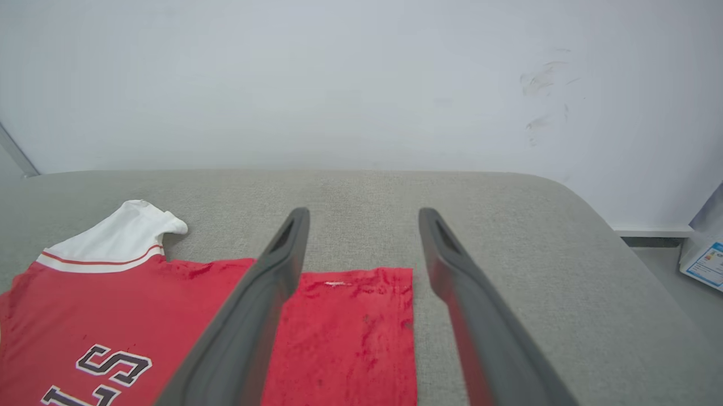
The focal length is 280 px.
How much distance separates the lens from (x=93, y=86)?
24.67 inches

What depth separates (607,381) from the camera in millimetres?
213

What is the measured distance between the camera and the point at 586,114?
0.58 m

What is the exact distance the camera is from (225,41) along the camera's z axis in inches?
21.52

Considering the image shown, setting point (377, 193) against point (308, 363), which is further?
point (377, 193)

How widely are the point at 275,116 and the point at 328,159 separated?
15.8 cm

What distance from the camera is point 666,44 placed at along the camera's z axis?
19.05 inches

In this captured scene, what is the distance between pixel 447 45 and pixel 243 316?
1.954ft

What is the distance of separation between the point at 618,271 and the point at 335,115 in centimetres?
54.6

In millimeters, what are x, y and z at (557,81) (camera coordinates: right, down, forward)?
(393, -244, 545)

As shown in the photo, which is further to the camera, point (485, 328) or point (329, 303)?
point (329, 303)

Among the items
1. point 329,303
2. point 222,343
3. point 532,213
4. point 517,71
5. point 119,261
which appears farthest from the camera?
point 517,71

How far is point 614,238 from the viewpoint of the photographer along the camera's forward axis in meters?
0.35

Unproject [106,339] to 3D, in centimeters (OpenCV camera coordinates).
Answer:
(-23.3, 12.5, 24.2)

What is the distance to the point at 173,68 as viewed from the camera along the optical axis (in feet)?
1.93

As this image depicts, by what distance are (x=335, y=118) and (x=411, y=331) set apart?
50.1cm

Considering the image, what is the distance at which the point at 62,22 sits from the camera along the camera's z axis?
21.40 inches
